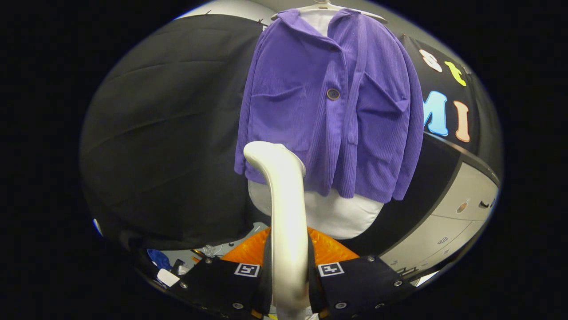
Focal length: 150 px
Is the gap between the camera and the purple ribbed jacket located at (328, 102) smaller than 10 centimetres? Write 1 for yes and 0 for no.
0
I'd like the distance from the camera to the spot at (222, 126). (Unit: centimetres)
About 76.6 centimetres.
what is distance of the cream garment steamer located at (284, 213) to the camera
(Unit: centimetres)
About 11.3 centimetres.
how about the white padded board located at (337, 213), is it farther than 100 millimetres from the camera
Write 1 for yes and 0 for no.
1
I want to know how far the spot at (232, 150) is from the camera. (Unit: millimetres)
About 873 millimetres.
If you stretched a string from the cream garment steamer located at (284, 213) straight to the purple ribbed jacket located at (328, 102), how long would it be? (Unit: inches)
About 7.7 inches.
